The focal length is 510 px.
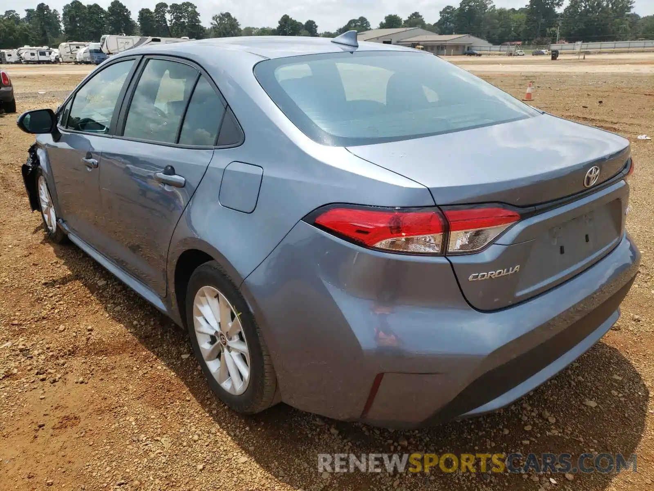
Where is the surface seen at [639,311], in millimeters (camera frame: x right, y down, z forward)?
(2064, 435, 3357)

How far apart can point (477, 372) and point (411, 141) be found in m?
0.91

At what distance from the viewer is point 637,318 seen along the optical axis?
129 inches

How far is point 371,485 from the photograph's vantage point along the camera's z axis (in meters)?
2.10

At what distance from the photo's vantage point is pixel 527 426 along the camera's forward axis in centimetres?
240

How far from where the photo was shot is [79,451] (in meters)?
2.30

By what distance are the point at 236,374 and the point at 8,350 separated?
1.68 m

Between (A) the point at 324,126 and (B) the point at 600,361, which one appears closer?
(A) the point at 324,126

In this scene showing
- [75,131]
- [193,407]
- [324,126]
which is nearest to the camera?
[324,126]

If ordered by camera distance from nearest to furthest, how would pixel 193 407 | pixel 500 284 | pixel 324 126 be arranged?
pixel 500 284 < pixel 324 126 < pixel 193 407

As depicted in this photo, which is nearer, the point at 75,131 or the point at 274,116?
the point at 274,116

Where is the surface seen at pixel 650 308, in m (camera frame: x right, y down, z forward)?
(2.15, 0.42, 3.39)

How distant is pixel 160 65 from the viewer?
2906 millimetres

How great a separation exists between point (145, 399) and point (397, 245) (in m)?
1.70

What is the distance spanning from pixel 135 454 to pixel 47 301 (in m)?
1.90

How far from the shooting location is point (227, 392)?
96.2 inches

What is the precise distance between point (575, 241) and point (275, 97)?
137 centimetres

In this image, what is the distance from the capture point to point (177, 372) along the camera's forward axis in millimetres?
2857

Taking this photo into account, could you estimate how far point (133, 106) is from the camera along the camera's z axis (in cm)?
302

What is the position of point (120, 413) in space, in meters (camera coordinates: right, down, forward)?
(-1.03, 0.84, 2.53)

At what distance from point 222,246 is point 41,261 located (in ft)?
9.88

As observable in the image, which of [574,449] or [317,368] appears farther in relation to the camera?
[574,449]

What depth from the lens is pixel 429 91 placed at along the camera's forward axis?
2648 millimetres
